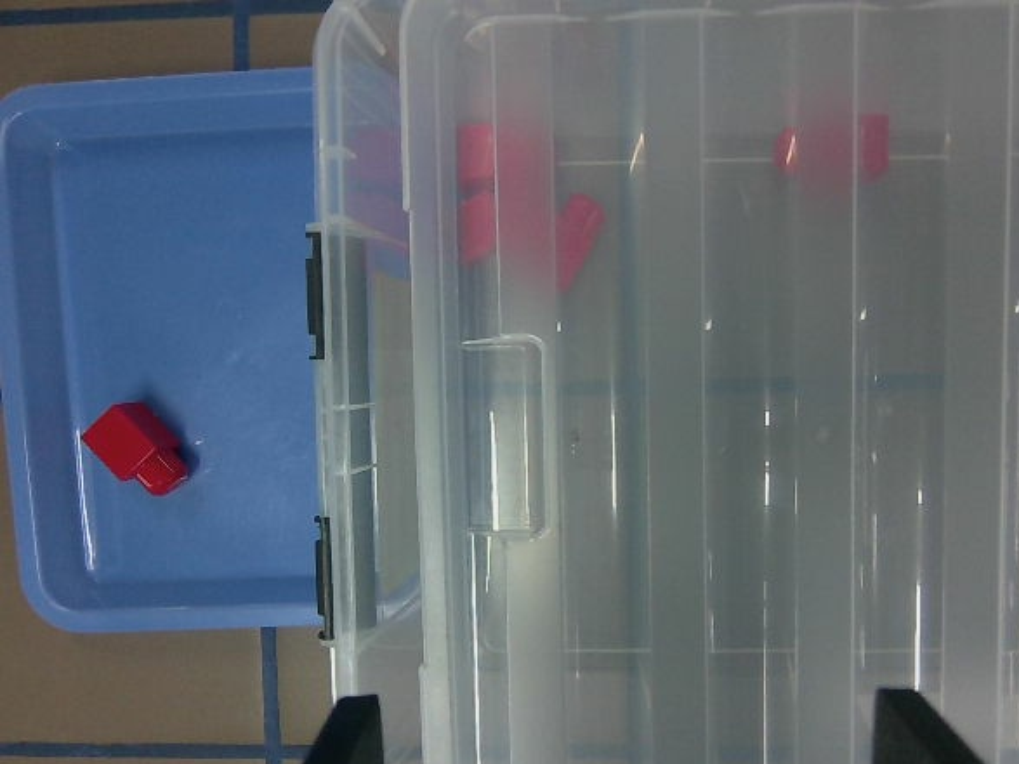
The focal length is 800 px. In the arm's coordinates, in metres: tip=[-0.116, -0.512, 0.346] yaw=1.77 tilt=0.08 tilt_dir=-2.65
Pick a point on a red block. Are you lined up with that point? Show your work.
Red block: at (136, 445)
Where the gripper would land: (598, 492)
Error right in the image ≈ -0.274 m
Error up in the image ≈ 0.036 m
Image right, in the arm's axes = (cos(yaw), sin(yaw)) = (cos(1.77), sin(1.77)) = (-0.198, 0.980)
Image up, in the arm's axes = (-sin(yaw), cos(yaw)) = (-0.980, -0.198)
Move = error right × image right + error up × image up = -0.274 × (-0.198, 0.980) + 0.036 × (-0.980, -0.198) = (0.019, -0.276) m
Goal = tip + move = (-0.116, -0.512) + (0.019, -0.276) = (-0.097, -0.788) m
Distance to move = √(0.019² + (-0.276)²) = 0.277 m
Lined up (within 0.02 m)? 0.277 ≥ 0.02, so no
